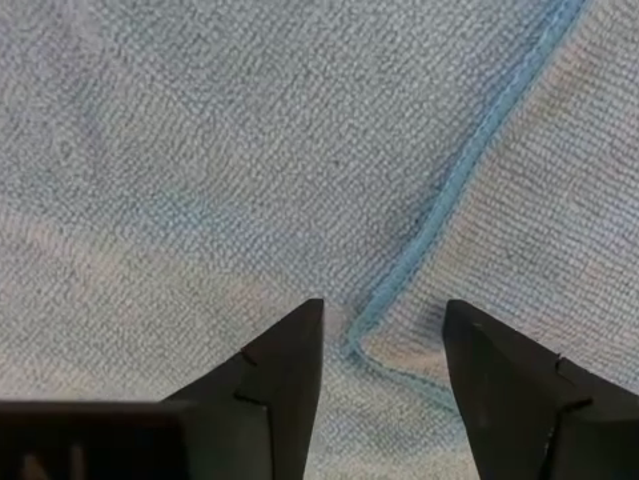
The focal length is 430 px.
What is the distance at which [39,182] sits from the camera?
11.7 cm

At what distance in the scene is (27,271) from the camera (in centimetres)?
12.4

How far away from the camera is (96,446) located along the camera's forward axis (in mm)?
36

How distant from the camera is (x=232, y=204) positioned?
11.3 cm

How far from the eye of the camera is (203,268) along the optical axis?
0.12m

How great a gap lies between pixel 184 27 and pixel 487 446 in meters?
0.11

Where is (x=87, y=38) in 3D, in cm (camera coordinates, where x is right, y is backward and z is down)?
(-5.5, -10.7, -4.8)

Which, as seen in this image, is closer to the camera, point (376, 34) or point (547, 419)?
point (547, 419)

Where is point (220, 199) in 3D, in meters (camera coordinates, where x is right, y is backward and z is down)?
(-0.025, -0.113, -0.010)

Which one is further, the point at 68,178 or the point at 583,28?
the point at 68,178

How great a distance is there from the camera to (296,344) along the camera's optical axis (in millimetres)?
77

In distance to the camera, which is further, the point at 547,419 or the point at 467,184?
the point at 467,184

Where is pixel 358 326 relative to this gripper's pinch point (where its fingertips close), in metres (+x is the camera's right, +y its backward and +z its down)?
(-0.007, -0.009, 0.003)

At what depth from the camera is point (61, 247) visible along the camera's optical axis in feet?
0.40

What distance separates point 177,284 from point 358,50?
0.251 ft

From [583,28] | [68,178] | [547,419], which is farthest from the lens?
[68,178]

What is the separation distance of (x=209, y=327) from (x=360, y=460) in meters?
0.06

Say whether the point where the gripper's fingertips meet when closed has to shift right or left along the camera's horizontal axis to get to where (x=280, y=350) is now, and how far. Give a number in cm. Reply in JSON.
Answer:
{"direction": "left", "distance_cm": 2.4}

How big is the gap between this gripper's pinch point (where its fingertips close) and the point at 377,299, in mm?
8

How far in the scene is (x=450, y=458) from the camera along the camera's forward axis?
12.5 centimetres

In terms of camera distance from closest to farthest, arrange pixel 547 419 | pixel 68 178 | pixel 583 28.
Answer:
1. pixel 547 419
2. pixel 583 28
3. pixel 68 178

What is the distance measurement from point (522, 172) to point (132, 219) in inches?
3.97

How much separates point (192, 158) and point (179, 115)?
1.1cm

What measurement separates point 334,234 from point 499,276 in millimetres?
45

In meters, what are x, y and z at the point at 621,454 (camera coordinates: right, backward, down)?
(0.033, -0.045, 0.024)

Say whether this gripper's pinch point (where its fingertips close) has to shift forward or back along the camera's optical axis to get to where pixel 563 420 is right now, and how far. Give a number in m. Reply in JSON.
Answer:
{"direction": "back", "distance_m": 0.054}

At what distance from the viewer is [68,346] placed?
0.421 ft
